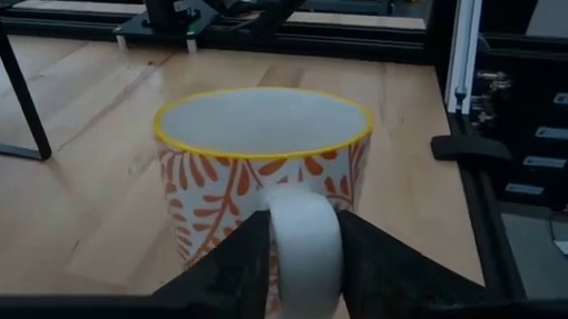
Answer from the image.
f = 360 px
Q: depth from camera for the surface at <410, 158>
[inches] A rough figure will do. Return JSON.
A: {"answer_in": 12}
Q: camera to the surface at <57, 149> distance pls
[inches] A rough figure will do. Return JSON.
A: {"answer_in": 12}
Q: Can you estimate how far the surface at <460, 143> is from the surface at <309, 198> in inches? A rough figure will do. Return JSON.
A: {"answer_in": 10}
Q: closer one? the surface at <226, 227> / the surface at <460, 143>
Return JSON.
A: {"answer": "surface at <226, 227>"}
